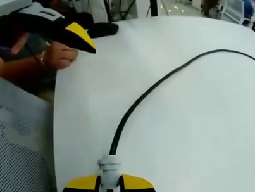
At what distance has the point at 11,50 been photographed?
0.431ft

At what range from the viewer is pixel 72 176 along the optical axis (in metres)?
0.153

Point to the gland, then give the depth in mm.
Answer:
[109, 169], 102 mm

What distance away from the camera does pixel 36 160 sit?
165 mm

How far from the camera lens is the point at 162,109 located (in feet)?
0.696

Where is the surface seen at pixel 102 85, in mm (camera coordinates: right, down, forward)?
(-47, -21, 253)

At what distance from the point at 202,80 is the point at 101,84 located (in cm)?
20.9

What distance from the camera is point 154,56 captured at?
29.7cm

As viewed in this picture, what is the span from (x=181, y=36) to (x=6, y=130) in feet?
1.572

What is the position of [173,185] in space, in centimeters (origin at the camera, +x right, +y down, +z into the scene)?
(6.7, 11.4, 14.0)

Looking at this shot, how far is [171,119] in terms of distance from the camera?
20.1cm

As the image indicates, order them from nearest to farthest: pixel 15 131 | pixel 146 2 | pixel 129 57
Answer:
pixel 15 131
pixel 129 57
pixel 146 2

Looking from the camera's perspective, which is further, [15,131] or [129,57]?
[129,57]

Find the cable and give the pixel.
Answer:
[149,89]

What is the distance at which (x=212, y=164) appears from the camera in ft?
0.494

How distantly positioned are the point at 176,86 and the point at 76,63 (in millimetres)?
234

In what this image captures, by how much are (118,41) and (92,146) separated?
0.284 meters

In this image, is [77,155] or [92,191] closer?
[92,191]

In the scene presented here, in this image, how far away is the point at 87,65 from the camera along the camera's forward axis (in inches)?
11.59
